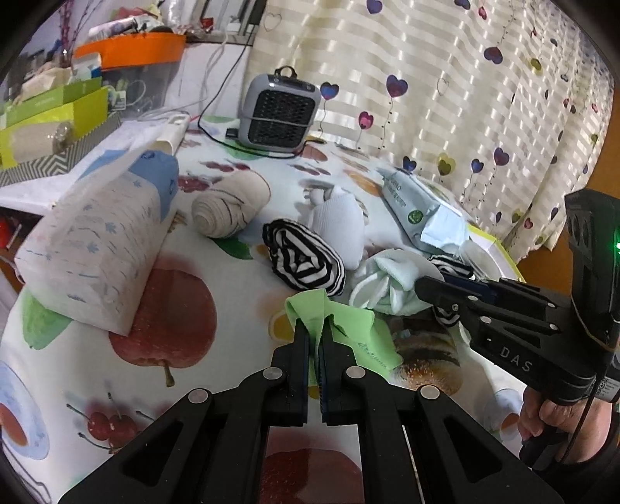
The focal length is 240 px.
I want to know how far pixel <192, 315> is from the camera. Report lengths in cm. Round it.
15
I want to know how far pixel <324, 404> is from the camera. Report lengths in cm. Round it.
7
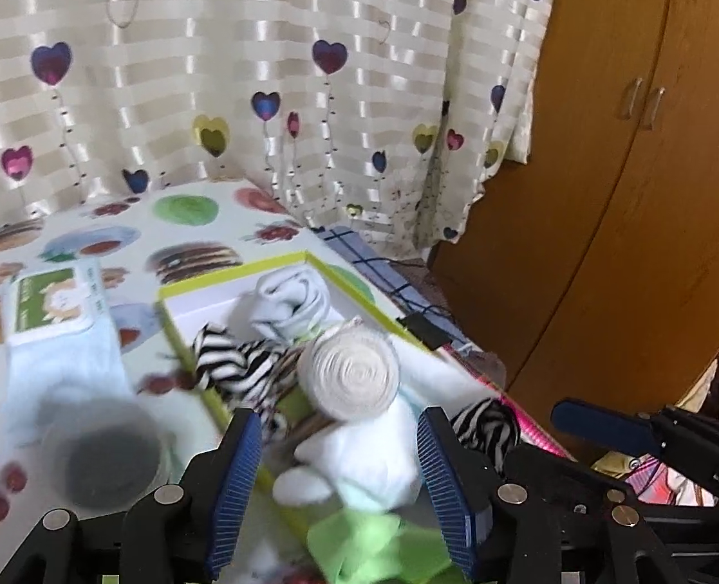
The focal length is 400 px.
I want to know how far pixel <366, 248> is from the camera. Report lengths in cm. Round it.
80
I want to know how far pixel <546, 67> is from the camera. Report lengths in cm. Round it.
74
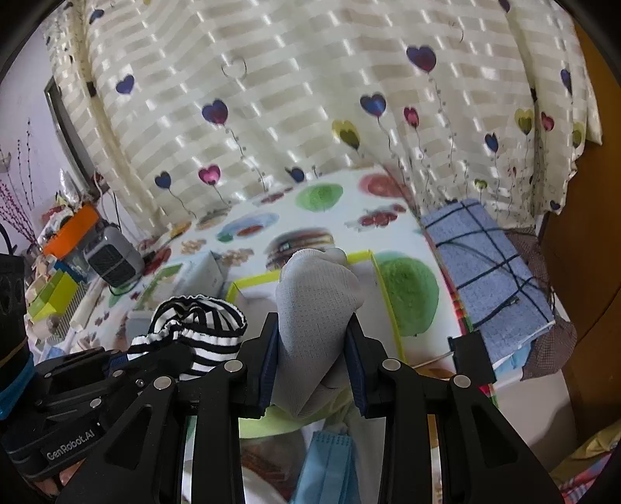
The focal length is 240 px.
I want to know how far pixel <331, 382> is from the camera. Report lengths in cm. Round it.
11
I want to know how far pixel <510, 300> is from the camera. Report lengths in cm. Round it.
32
